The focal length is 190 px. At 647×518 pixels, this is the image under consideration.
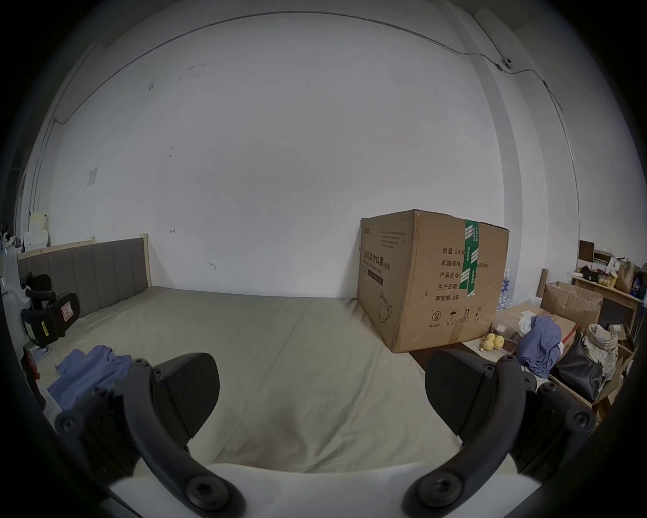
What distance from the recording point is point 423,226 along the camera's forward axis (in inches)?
21.39

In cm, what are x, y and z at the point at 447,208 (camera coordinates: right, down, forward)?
(89.2, -36.6, 117.2)

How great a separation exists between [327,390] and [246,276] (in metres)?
0.883

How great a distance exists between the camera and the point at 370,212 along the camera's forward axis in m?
1.134

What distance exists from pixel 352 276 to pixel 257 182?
822mm

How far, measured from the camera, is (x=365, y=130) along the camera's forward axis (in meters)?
1.045

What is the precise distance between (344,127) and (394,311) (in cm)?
110.3

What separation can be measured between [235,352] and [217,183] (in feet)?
3.257

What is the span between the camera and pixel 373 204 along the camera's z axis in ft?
3.703

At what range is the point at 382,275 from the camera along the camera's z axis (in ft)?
2.567

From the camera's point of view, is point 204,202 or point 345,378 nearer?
point 345,378

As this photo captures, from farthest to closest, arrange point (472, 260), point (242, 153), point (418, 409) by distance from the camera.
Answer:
1. point (242, 153)
2. point (472, 260)
3. point (418, 409)

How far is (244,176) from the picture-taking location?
1.036 meters

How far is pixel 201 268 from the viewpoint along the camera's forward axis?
1092 millimetres

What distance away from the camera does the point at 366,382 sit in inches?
18.28

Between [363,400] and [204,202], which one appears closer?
[363,400]

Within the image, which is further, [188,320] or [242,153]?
[242,153]

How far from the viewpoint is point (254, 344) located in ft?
2.015

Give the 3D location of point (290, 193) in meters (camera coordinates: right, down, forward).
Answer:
(-0.197, -0.392, 1.078)

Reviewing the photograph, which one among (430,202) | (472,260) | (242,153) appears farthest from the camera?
(430,202)

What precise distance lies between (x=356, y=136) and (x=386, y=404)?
1.330m

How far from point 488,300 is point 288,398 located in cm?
84.1

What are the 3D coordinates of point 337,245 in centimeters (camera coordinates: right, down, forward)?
(8.3, -8.3, 115.0)
